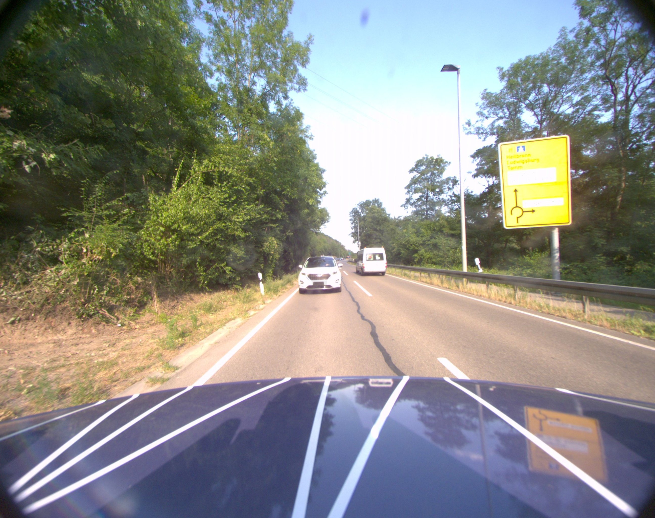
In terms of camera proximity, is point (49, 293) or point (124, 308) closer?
point (49, 293)

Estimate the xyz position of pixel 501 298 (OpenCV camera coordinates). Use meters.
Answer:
(5.98, 1.29, 7.97)

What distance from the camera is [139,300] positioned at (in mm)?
6105

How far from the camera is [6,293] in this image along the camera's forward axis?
13.7 feet

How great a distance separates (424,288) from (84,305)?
1214 cm

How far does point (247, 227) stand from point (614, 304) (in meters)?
11.7

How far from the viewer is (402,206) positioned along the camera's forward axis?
1359 inches

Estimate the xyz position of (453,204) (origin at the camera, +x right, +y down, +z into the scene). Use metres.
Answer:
(17.47, -7.92, 32.11)

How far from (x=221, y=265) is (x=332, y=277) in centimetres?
445

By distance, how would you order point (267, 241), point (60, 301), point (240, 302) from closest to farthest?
1. point (60, 301)
2. point (240, 302)
3. point (267, 241)

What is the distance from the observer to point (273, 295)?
1018 centimetres

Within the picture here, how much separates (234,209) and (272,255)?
4858mm

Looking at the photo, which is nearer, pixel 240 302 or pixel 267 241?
pixel 240 302

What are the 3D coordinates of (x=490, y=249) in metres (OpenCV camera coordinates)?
(22.83, -1.76, 32.54)

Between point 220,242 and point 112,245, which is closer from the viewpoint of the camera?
point 112,245

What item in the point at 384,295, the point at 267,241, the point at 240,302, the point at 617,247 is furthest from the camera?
the point at 617,247

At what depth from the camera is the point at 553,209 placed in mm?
8627

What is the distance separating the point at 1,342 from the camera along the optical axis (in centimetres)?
384

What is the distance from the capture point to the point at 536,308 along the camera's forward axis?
6551mm

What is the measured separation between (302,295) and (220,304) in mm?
3518

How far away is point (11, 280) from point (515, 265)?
27.1 metres

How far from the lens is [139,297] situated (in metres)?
5.99

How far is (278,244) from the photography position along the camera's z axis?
52.5 feet
